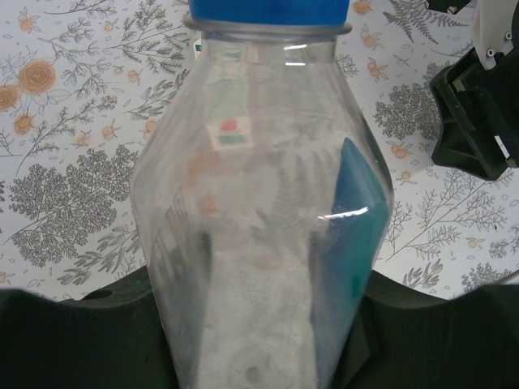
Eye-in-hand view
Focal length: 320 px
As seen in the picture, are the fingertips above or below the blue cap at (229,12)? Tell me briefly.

In the picture, the fingertips are below the blue cap at (229,12).

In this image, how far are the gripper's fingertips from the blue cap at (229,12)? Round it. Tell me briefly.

About 11 cm from the blue cap at (229,12).

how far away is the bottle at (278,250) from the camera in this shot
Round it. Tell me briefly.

6 cm or so.

